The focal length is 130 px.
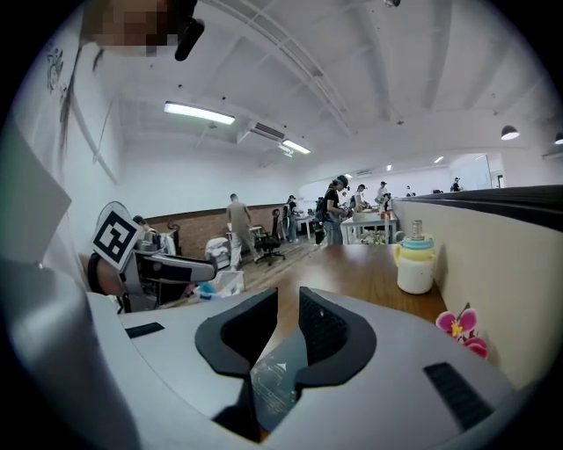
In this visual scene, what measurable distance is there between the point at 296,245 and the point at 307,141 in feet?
11.772

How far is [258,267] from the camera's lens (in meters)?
2.632

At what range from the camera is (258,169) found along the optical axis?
4.190 metres

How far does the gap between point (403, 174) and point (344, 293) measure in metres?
5.149

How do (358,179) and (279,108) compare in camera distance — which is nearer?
(279,108)

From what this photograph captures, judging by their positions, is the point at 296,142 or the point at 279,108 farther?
the point at 296,142

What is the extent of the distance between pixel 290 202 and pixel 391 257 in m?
3.964

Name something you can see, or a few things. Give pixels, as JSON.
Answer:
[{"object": "notebook", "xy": [277, 381]}]

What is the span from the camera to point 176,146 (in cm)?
236.5

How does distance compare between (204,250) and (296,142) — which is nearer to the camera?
(204,250)

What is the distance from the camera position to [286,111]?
2650 mm

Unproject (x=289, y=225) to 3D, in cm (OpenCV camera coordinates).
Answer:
(3.5, 11.5, 437.5)

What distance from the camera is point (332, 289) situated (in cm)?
42.5

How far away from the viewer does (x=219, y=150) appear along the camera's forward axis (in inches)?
126.63

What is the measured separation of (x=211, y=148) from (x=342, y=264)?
408.1 cm

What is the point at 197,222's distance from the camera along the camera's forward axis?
283.7cm

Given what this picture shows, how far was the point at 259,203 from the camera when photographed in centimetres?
417.9

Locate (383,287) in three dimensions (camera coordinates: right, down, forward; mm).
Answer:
(317, 220, 357)
